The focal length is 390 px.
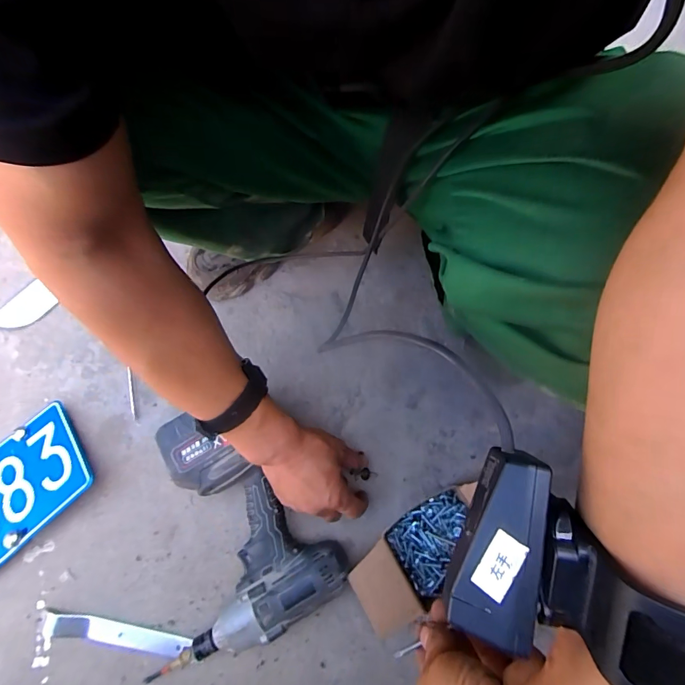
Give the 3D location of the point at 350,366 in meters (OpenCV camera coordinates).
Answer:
(0.011, 0.033, 0.538)

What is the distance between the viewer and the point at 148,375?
0.288 metres

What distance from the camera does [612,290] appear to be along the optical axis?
135 millimetres

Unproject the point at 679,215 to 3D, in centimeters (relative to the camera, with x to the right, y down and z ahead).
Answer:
(9.8, -3.7, 11.3)

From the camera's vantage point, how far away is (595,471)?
5.32 inches

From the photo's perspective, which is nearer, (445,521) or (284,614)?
(284,614)

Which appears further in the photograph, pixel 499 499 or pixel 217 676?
pixel 217 676

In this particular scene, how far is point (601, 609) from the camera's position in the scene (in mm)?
129

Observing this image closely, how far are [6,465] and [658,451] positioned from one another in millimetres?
651

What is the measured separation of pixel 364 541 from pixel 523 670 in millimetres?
312

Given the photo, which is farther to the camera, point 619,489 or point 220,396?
point 220,396

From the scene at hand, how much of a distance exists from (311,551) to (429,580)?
0.433 feet

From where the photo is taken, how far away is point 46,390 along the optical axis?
0.535 m

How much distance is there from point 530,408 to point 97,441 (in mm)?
573

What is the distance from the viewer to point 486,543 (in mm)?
149

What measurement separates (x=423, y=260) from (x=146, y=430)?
45.5cm

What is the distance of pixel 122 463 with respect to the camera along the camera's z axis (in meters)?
0.505

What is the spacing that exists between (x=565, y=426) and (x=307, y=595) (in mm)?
369

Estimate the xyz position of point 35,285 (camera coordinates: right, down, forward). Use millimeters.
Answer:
(-470, -87, 593)

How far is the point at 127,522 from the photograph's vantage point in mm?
481

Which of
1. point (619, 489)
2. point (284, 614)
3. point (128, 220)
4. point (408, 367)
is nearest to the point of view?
point (619, 489)

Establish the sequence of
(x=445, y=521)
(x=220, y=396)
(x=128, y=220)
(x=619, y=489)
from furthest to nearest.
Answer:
(x=445, y=521)
(x=220, y=396)
(x=128, y=220)
(x=619, y=489)

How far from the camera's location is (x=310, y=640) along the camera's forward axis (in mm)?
441
